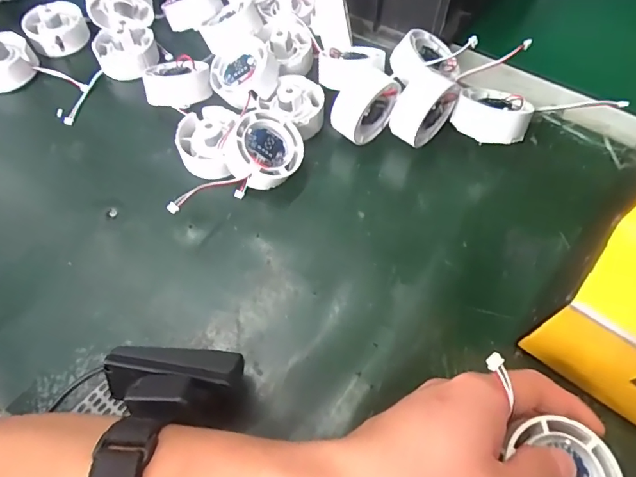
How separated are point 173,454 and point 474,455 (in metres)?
0.124

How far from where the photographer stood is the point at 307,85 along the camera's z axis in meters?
0.381

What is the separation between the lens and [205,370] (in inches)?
9.62

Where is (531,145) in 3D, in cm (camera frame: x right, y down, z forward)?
(16.5, -7.2, 36.5)

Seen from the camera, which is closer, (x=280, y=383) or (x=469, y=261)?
(x=280, y=383)

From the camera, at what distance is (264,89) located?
0.365m

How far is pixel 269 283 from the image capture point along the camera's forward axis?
0.315 meters

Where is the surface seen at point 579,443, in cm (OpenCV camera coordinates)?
(12.6, 9.9, 23.4)

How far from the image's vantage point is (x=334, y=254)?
32.8cm

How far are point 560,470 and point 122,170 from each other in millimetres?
346

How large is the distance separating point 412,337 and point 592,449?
0.102 meters

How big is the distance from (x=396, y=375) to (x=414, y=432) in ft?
0.257

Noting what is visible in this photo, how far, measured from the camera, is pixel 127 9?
38.8 centimetres

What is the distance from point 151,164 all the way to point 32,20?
21.3 cm

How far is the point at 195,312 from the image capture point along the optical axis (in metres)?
0.311

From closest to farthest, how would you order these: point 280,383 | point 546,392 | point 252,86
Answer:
1. point 546,392
2. point 280,383
3. point 252,86

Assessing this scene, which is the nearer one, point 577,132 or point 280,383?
point 280,383

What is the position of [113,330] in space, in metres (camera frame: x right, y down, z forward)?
(-0.136, 0.061, 0.302)

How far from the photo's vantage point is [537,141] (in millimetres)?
366

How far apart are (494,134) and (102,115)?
33.1 cm

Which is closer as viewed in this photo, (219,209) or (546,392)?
(546,392)

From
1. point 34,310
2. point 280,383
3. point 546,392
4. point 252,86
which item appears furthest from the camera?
point 252,86

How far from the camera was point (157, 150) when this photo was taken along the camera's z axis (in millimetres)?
374
